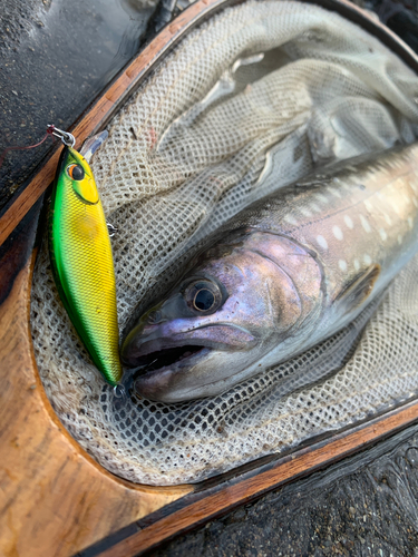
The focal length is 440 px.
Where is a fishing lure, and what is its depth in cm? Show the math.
Position in the image: (85, 259)
Endpoints: (58, 129), (109, 383)
Apparent span = sqrt((109 - 58)**2 + (383 - 129)**2) = 259 px
Real span ~ 6.8 cm
Depth = focal length * real span / apparent span = 440 * 6.8 / 259 = 11.6 cm
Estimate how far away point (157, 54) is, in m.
0.146
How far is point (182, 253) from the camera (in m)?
0.154
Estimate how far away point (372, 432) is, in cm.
13.5
